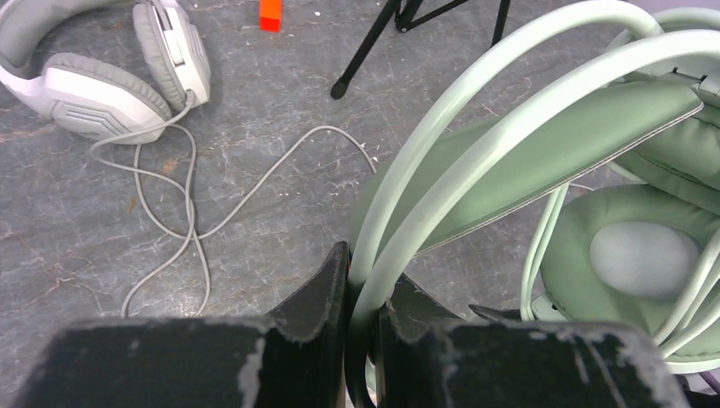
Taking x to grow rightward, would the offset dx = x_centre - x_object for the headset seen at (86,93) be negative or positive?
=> positive
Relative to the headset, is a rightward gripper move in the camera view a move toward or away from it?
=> away from
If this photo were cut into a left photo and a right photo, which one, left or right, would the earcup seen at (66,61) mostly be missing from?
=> right
